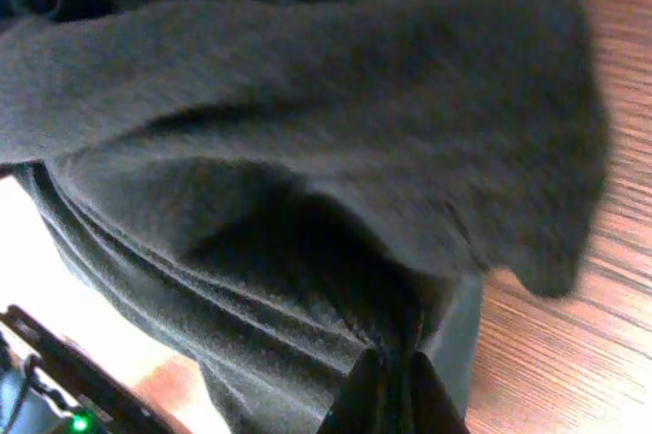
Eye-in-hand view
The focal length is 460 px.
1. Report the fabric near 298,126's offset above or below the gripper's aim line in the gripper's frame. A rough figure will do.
up 4 centimetres
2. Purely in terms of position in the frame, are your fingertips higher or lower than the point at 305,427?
higher
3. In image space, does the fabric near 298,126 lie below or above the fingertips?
above
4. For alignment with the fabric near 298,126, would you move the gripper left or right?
left
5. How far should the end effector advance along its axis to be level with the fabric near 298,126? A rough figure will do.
6 centimetres
